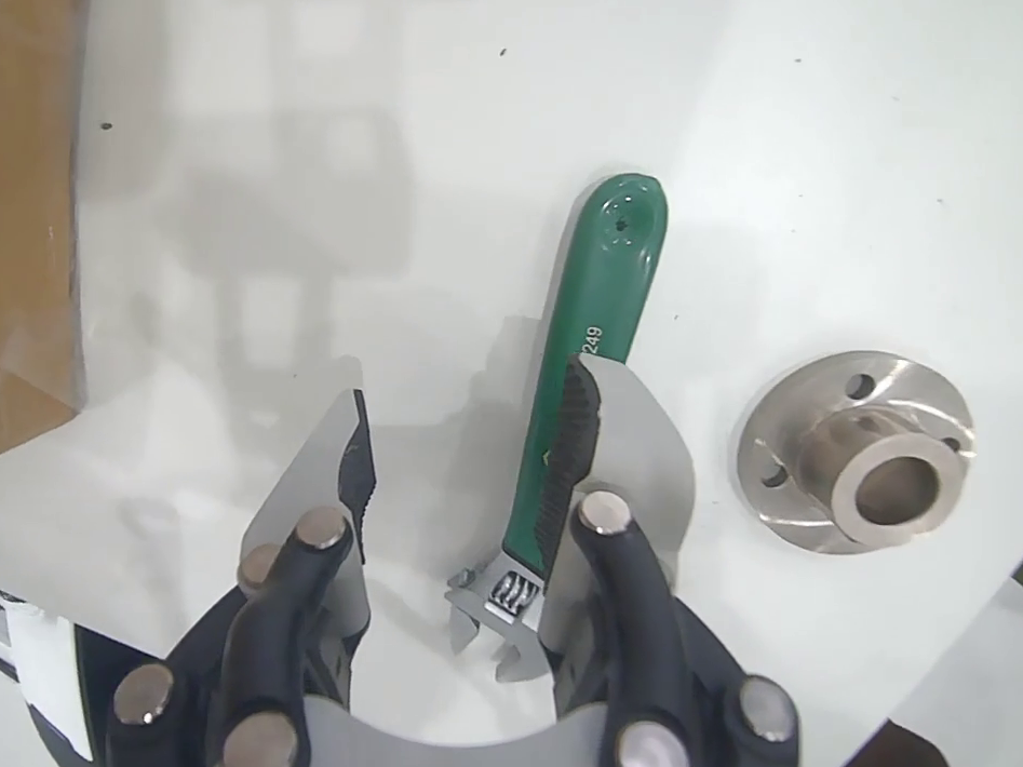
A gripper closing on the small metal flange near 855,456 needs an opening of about 62 mm.
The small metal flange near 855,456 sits 117 mm from the camera.
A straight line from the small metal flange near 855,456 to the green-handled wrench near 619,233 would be 76 mm long.
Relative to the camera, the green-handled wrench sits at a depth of 123 mm.
